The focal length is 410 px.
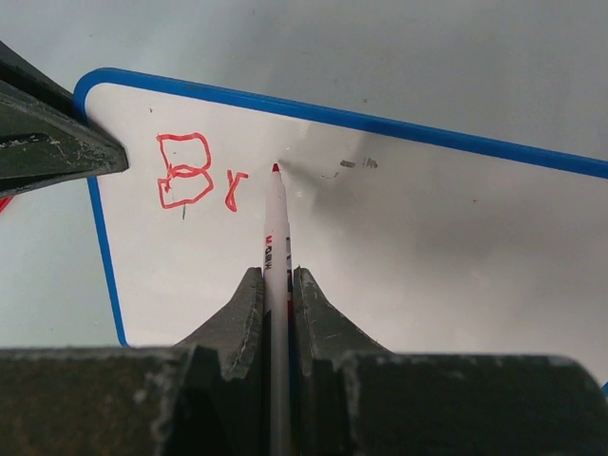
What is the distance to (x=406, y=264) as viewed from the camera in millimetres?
203

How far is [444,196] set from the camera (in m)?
0.178

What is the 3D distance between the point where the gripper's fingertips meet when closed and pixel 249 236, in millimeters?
65

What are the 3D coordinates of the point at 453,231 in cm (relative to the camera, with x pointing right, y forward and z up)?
(6.7, 18.7, -0.1)

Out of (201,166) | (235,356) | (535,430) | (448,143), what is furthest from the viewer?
(201,166)

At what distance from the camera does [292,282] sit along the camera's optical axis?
0.125 metres

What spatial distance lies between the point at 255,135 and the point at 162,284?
11.5 cm

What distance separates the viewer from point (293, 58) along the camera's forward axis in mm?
374

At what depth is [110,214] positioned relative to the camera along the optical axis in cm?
21.3

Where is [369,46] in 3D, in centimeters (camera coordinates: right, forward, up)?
(5.9, 37.5, 16.6)

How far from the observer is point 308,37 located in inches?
14.94

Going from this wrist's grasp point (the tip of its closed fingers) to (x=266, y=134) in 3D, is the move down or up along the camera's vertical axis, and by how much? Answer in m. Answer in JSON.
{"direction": "up", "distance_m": 0.058}

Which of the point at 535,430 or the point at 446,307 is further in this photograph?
the point at 446,307

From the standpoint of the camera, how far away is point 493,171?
0.550 ft

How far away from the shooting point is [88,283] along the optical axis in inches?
12.83

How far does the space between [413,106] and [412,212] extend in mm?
204

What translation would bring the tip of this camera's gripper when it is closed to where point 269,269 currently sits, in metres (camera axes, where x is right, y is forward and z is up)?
(-0.003, -0.021, 0.005)

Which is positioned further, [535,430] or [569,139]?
[569,139]

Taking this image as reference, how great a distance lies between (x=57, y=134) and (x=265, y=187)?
92mm

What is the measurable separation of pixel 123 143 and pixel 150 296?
0.100 metres

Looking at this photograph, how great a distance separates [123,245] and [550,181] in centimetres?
21.0

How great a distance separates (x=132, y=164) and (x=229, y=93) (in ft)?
0.210

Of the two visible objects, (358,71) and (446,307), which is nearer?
(446,307)

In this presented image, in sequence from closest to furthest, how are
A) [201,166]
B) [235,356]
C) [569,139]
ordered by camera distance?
[235,356]
[201,166]
[569,139]

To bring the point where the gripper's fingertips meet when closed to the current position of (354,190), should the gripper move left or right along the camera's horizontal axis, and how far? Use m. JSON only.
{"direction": "right", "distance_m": 0.031}

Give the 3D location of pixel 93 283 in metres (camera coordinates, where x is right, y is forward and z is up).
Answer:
(-0.174, 0.326, -0.046)

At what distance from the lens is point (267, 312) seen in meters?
0.100
